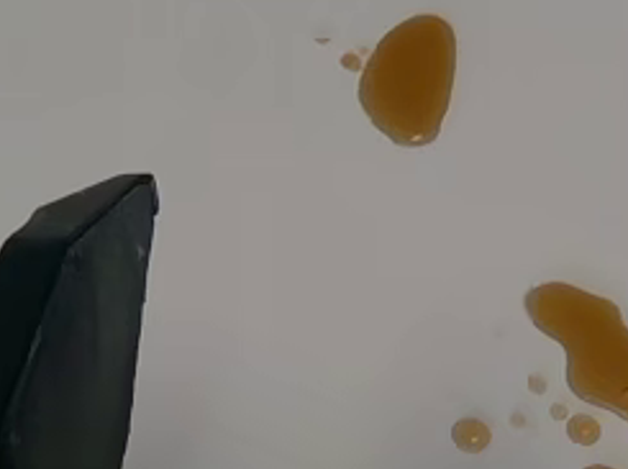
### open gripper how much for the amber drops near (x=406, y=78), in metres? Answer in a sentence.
The width across the amber drops near (x=406, y=78) works out to 0.030 metres.

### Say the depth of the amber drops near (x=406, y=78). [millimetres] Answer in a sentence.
The amber drops near (x=406, y=78) is at a depth of 333 millimetres.

